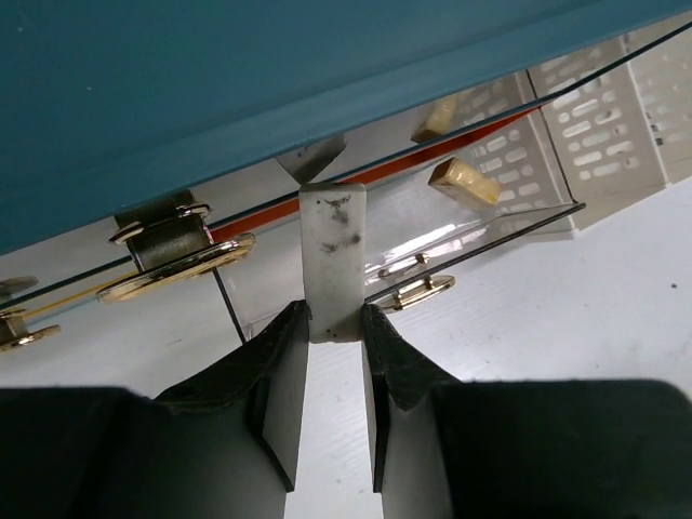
nearer item, the spot at column 505, row 260 vs the small tan block at column 465, row 181 = the small tan block at column 465, row 181
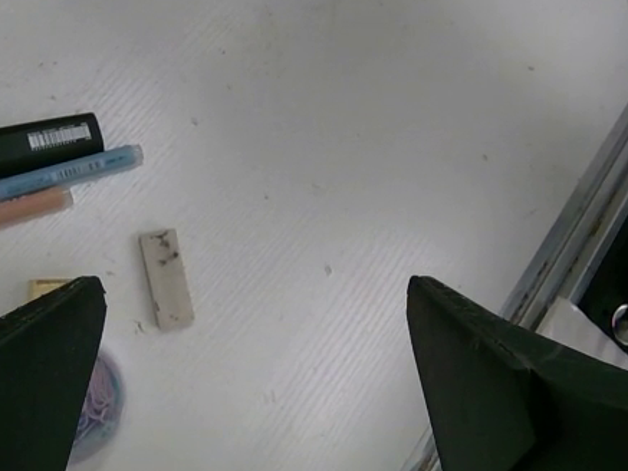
nearer item, the desk at column 384, row 62 vs the blue pen at column 46, row 180 = the blue pen
